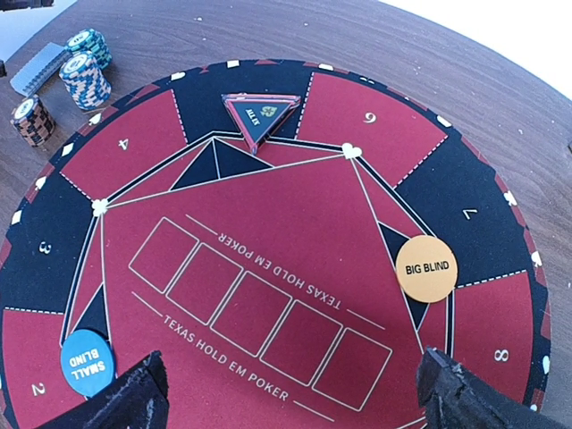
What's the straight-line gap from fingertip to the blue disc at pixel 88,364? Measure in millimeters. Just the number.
164
